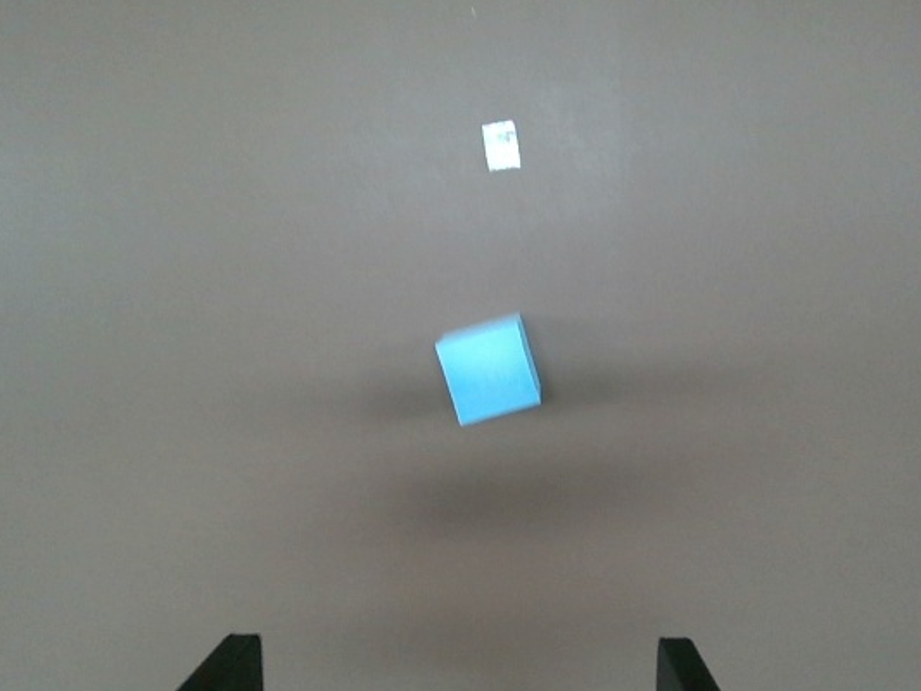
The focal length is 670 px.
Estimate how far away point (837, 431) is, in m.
0.528
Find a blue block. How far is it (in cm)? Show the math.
Position in the image: (486, 356)
Edge pixels: (476, 325), (501, 413)
Apparent size = √((501 − 476)² + (413 − 325)²) = 91 px
Actual size ≈ 6.5 cm
Distance = focal length × actual size / apparent size = 670 × 6.5 / 91 = 47.9 cm
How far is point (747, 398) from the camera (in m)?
0.524
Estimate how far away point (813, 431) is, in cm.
52.9
